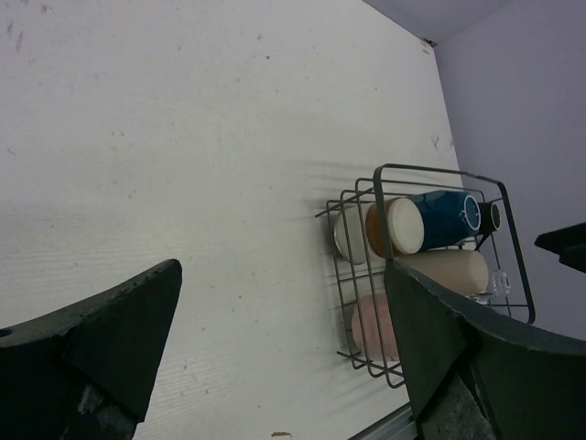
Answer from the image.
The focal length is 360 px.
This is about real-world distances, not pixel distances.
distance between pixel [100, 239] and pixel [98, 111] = 11.5 centimetres
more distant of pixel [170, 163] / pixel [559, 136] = pixel [559, 136]
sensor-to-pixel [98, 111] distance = 31.4 centimetres
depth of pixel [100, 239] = 29.6 centimetres
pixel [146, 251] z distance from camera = 31.9 centimetres
